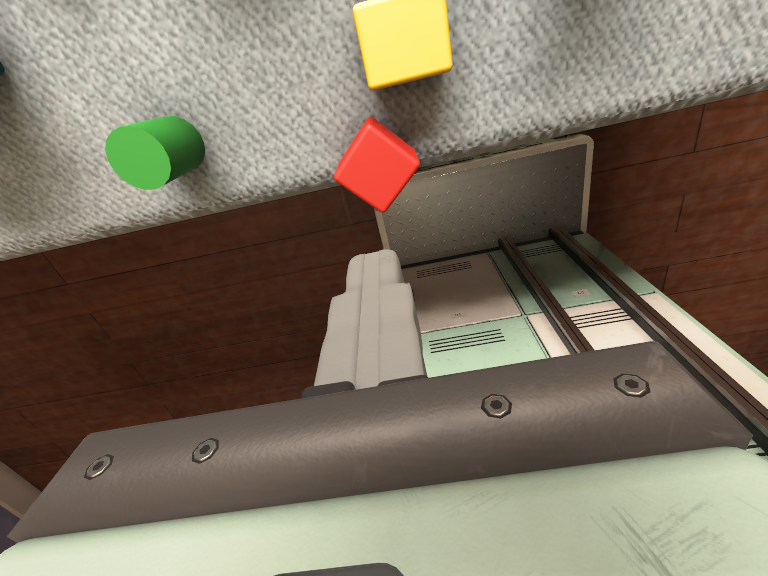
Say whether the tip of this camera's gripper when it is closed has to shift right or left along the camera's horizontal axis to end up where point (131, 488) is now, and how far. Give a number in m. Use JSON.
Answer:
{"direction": "left", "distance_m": 0.039}

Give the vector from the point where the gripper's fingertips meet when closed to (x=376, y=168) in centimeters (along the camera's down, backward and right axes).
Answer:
(-8.4, -11.8, -0.3)

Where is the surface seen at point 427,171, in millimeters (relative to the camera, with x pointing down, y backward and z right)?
(-302, -930, 113)

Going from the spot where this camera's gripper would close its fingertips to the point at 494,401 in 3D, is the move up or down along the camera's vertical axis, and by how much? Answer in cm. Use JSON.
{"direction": "down", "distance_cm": 2.5}

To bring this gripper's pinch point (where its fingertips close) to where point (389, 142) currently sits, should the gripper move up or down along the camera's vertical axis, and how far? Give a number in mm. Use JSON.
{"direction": "up", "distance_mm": 99}

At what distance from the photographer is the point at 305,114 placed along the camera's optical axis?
296 millimetres

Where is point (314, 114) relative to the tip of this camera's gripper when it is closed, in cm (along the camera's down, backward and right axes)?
(-13.7, -14.3, -5.4)

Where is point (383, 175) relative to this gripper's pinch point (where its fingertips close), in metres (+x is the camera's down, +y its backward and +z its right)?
(-0.079, -0.121, 0.002)

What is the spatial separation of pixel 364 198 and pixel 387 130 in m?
0.059

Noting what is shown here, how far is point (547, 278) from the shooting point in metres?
0.844

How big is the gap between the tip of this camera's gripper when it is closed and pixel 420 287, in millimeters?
784

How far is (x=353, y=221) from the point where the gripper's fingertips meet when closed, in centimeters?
104.0

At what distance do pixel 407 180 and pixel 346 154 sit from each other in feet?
0.165

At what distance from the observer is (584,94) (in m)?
0.290

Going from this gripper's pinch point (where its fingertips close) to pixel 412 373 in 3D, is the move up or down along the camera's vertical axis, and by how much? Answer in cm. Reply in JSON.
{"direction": "down", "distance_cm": 2.7}

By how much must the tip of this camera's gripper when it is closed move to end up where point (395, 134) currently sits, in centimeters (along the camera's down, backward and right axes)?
(-12.4, -15.2, 1.3)

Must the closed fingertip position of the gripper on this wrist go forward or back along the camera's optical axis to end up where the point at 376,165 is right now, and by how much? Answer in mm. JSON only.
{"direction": "forward", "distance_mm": 117}

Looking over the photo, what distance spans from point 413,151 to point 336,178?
6.9 cm

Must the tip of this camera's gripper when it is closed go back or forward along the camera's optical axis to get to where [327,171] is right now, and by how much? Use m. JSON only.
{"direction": "forward", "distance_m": 0.169}

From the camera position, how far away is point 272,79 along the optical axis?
28.2 centimetres
